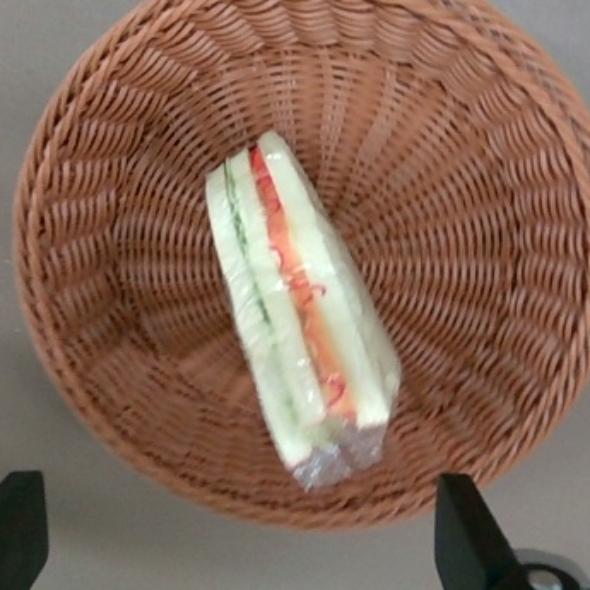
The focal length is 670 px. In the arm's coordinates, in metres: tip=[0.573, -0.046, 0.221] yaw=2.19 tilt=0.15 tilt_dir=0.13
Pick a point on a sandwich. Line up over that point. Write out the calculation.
Sandwich: at (295, 303)
Spot straight below the gripper: (285, 307)
Offset right in the image ≈ 0.005 m
Offset up in the image ≈ 0.002 m
Image right, in the arm's axes = (cos(yaw), sin(yaw)) = (cos(2.19), sin(2.19)) = (-0.580, 0.814)
Image up, in the arm's axes = (-sin(yaw), cos(yaw)) = (-0.814, -0.580)
Move = offset right · image right + offset up · image up = 0.005 · (-0.580, 0.814) + 0.002 · (-0.814, -0.580) = (-0.005, 0.003) m
Target = tip + move = (0.573, -0.046) + (-0.005, 0.003) = (0.568, -0.043) m
Distance to move = √((-0.005)² + 0.003²) = 0.006 m
Lined up before the move (within 0.02 m)? 0.006 < 0.02, so yes
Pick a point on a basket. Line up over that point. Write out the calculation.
Basket: at (88, 178)
Spot straight below the gripper: (285, 307)
Offset right in the image ≈ -0.102 m
Offset up in the image ≈ 0.046 m
Image right, in the arm's axes = (cos(yaw), sin(yaw)) = (cos(2.19), sin(2.19)) = (-0.580, 0.814)
Image up, in the arm's axes = (-sin(yaw), cos(yaw)) = (-0.814, -0.580)
Move = offset right · image right + offset up · image up = -0.102 · (-0.580, 0.814) + 0.046 · (-0.814, -0.580) = (0.022, -0.110) m
Target = tip + move = (0.573, -0.046) + (0.022, -0.110) = (0.595, -0.156) m
Distance to move = √(0.022² + (-0.110)²) = 0.112 m
Lined up before the move (within 0.02 m)? 0.112 ≥ 0.02, so no
